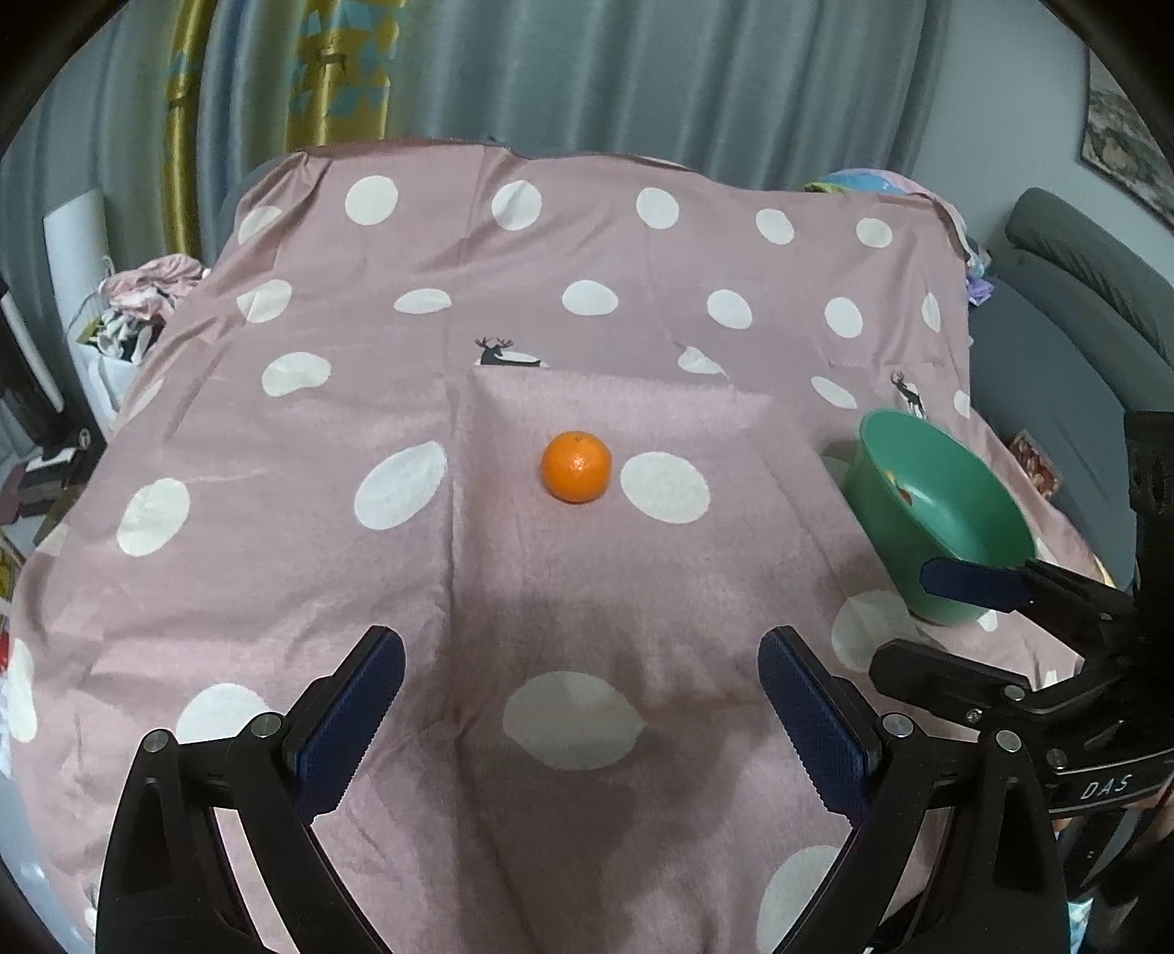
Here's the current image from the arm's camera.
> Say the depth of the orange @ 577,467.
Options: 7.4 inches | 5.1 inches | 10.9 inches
10.9 inches
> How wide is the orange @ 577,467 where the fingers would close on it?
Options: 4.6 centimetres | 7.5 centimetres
4.6 centimetres
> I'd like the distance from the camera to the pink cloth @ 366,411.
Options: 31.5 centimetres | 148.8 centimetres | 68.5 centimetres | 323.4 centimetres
31.5 centimetres
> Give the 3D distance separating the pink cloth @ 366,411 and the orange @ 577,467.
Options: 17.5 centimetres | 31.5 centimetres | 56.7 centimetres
17.5 centimetres
